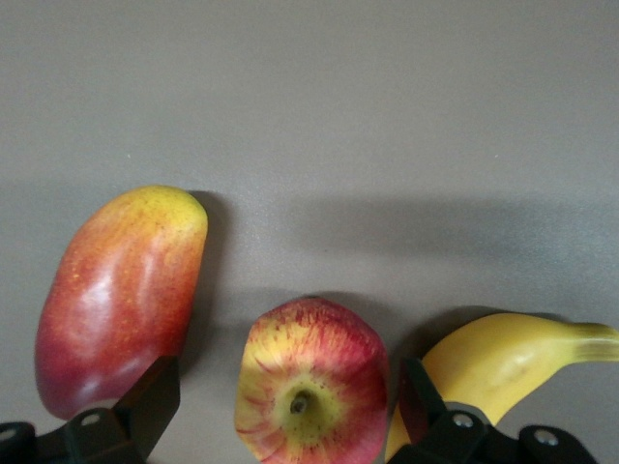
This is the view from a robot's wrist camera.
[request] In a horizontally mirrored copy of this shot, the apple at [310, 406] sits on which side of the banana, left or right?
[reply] right
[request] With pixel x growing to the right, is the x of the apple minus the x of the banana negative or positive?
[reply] negative
